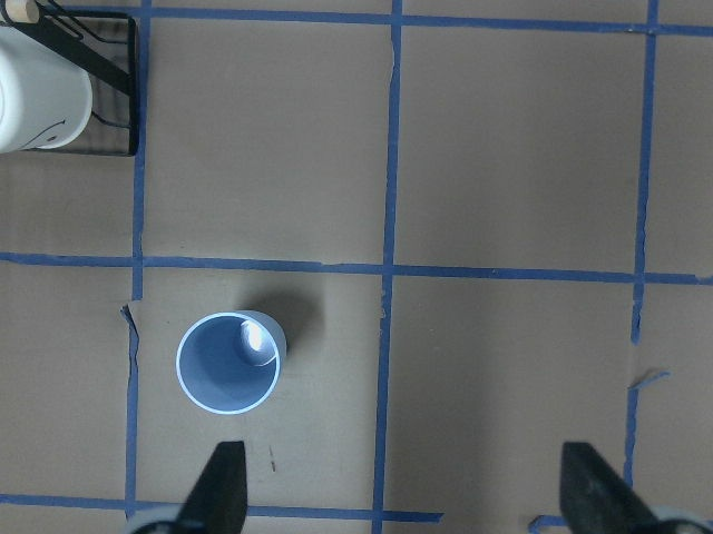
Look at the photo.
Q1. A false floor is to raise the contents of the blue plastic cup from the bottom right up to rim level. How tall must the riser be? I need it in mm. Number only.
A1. 102

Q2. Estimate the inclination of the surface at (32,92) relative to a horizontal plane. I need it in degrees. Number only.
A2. 86

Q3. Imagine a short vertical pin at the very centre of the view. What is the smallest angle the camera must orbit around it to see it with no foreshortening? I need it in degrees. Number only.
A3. 89

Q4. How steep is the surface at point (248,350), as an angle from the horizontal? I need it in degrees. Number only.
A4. 3

